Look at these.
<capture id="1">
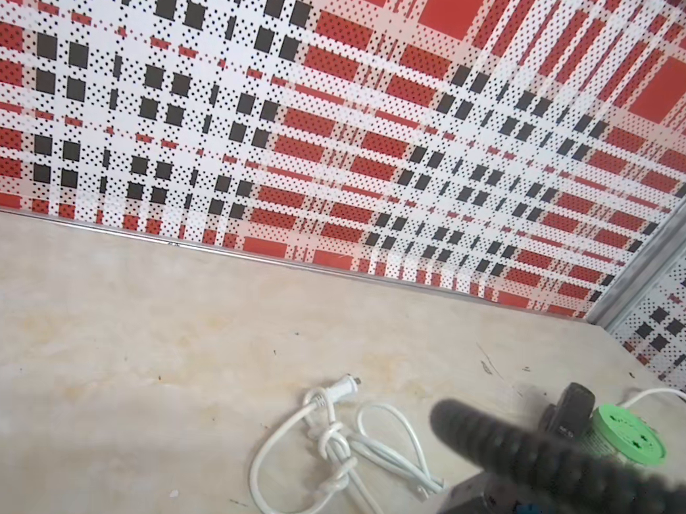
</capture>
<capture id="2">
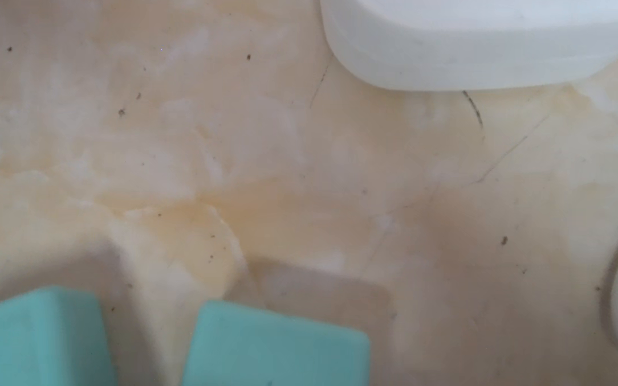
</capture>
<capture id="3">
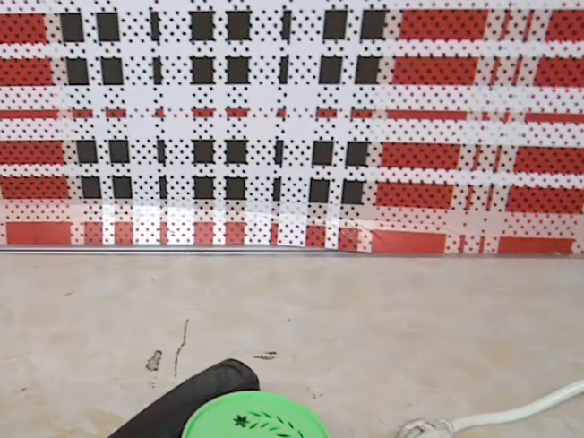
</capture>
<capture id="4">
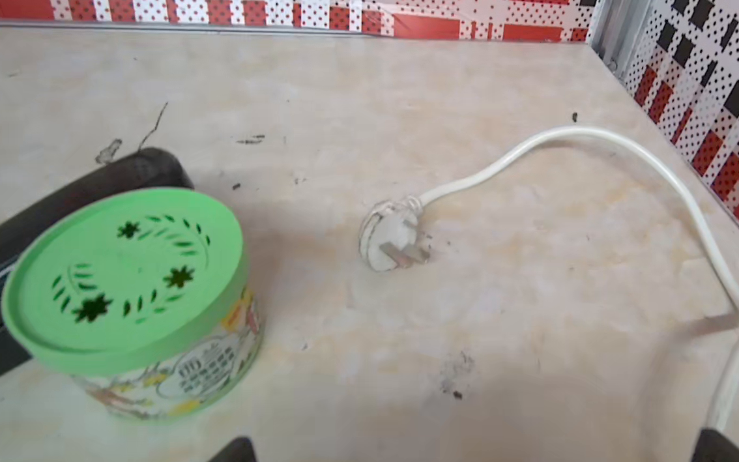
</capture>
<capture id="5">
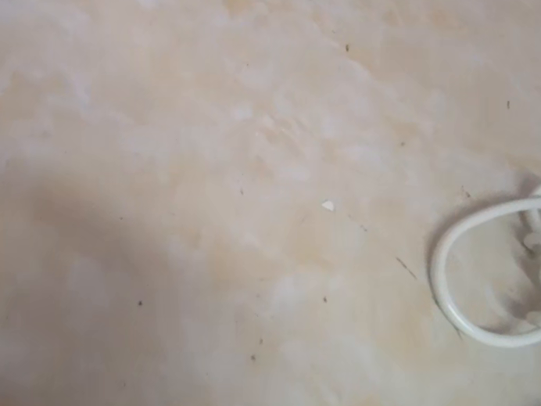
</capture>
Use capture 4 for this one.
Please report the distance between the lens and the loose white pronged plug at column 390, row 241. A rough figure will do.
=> 8 inches
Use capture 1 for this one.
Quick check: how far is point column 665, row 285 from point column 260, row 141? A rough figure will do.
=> 30 inches
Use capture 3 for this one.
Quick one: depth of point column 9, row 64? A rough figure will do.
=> 20 inches
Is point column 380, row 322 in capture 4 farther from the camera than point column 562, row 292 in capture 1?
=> no
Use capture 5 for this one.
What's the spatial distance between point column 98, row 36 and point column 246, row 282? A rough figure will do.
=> 5 inches
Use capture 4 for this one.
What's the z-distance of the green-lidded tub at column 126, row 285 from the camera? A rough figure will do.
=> 7 inches
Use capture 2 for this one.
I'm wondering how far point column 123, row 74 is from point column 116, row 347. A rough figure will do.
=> 3 inches
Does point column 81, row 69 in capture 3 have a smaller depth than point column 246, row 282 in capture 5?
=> no
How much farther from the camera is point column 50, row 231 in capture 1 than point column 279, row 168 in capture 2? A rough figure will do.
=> 13 inches
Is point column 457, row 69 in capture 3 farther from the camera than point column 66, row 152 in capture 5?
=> yes
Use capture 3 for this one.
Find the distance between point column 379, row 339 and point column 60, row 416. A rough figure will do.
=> 9 inches
